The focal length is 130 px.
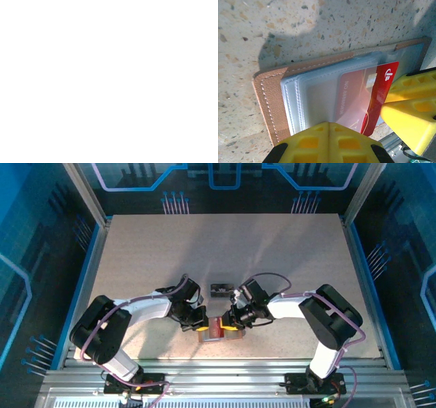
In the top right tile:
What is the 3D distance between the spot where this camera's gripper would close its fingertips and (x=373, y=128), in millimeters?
62

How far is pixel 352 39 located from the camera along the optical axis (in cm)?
8.2

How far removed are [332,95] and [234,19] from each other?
58 millimetres

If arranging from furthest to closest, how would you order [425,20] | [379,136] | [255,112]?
[379,136] → [425,20] → [255,112]

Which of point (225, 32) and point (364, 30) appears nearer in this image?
point (225, 32)

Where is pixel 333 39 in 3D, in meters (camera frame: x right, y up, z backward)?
(0.004, 0.024, -0.074)

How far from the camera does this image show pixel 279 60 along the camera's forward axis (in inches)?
2.54

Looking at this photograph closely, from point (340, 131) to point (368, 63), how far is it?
44mm

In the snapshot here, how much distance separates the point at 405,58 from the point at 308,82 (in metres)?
0.101

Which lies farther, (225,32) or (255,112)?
(255,112)

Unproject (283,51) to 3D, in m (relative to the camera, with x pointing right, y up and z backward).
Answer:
(-0.021, 0.014, -0.063)

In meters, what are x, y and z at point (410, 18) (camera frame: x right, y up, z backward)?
(0.064, 0.048, -0.101)

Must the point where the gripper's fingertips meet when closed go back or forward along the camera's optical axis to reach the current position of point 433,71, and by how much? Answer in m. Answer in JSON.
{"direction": "forward", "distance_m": 0.027}

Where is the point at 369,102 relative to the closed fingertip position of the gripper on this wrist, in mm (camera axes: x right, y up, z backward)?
(32, 18, -11)

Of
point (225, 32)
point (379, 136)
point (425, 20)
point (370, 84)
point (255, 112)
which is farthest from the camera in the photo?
point (379, 136)

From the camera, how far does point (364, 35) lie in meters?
0.085

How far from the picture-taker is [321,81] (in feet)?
0.231

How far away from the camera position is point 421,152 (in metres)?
0.094

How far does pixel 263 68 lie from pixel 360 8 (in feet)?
0.200

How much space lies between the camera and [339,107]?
0.291 ft

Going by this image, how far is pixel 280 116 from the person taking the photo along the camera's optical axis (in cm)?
7.7

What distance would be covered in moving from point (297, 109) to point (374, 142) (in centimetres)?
4.3

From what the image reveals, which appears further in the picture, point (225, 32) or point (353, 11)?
point (353, 11)

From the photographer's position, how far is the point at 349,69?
7.7cm

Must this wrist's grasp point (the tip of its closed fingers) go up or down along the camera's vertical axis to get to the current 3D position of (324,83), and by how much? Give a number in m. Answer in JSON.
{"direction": "up", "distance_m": 0.033}

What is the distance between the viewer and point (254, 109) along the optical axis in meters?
0.071

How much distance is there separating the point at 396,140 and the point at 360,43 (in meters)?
0.291
